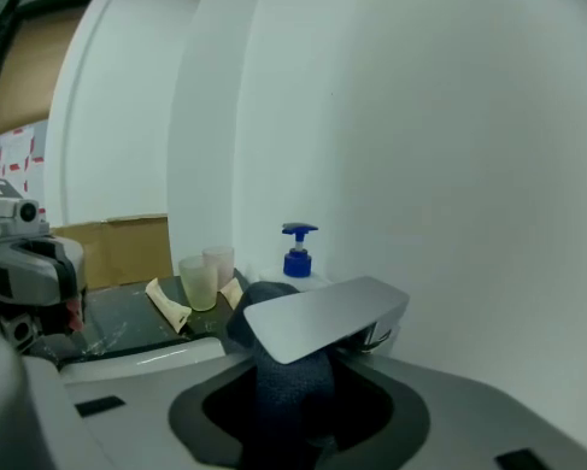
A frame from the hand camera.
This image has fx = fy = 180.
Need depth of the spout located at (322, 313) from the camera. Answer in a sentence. Seen from the camera, the spout located at (322, 313) lies at a depth of 9.3 centimetres.
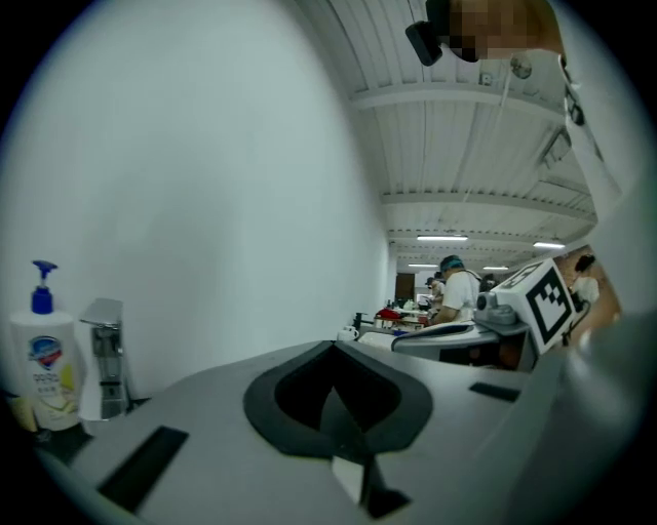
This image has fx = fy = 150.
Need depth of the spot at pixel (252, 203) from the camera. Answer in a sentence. Seen from the camera, the spot at pixel (252, 203) lies at a depth of 35.0 centimetres.
